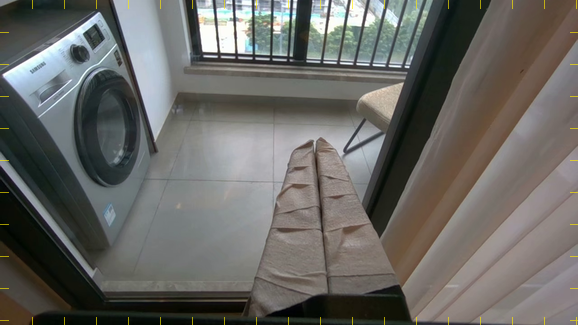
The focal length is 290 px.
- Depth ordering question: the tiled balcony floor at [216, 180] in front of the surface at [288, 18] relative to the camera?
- yep
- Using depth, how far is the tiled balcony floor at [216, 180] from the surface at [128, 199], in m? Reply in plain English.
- Estimated: 0.41 m.
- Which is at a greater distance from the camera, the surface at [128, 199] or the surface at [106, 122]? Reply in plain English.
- The surface at [128, 199] lies farther out.
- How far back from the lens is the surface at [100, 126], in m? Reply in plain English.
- The surface at [100, 126] sits about 1.08 m away.
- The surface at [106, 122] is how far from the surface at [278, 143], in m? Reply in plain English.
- Straight line: 0.91 m.
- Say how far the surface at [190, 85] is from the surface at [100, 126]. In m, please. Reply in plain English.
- About 0.99 m.
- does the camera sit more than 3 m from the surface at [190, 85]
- nope
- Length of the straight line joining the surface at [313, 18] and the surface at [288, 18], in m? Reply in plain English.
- They're about 0.15 m apart.
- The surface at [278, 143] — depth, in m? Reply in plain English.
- It's about 1.77 m away.
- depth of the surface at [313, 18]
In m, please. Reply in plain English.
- Around 1.83 m.
